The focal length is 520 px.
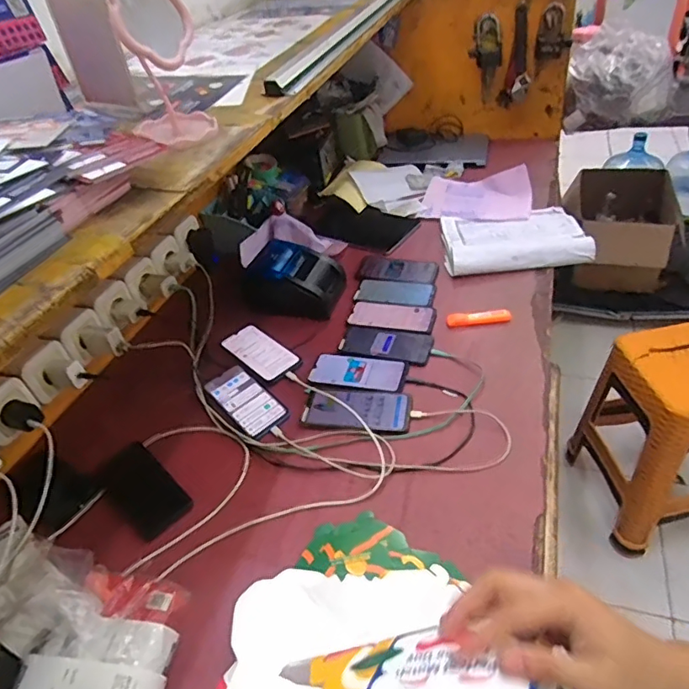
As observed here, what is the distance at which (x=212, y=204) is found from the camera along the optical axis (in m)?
1.278

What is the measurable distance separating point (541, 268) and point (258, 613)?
84.8 cm

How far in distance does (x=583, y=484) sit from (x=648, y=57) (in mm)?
1313

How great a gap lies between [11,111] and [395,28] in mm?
1227

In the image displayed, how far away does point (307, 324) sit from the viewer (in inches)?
40.18

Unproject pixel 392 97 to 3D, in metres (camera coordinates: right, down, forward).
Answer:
(0.159, -0.811, 1.678)

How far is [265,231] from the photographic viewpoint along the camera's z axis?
48.04 inches

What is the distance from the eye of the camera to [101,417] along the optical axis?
2.799 ft

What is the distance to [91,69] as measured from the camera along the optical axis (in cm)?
74.0

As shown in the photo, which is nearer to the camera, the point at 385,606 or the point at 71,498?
the point at 385,606

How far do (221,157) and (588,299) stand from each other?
1851mm

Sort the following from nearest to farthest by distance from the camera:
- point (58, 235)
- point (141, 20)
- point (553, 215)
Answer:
point (58, 235) → point (141, 20) → point (553, 215)

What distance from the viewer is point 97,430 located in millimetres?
855

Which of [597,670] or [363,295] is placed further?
[363,295]

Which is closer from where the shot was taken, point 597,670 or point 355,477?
point 597,670

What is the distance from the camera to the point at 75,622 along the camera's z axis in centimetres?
56.9

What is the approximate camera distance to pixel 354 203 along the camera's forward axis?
4.474 ft

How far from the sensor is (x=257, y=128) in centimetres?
67.8

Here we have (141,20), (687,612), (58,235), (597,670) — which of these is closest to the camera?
(597,670)

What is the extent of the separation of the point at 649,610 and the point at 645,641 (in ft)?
4.359

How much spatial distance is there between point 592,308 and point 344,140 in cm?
122.9

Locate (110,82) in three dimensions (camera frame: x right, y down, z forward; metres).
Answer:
(-0.331, -0.373, 0.748)

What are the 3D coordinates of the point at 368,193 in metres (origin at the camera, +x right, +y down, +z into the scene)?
(0.065, -0.406, 1.382)
